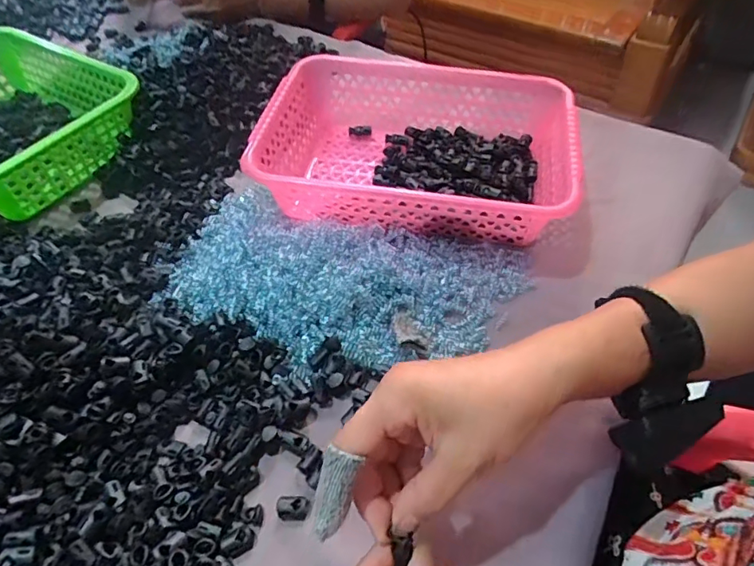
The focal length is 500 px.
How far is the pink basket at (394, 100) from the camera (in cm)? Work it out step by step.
Edge pixels: (251, 132), (584, 169)
Physical size ≈ 35.2 cm
Apparent size = √((584 − 251)² + (169 − 132)²) = 335 px
Distance from the camera = focal length × physical size ÷ apparent size = 500 × 35.2 ÷ 335 = 52.5 cm
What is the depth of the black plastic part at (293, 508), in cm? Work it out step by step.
Edge pixels: (275, 507), (311, 507)
Physical size ≈ 2.4 cm
Apparent size = 311 − 275 = 36 px
Distance from the camera = focal length × physical size ÷ apparent size = 500 × 2.4 ÷ 36 = 33.3 cm
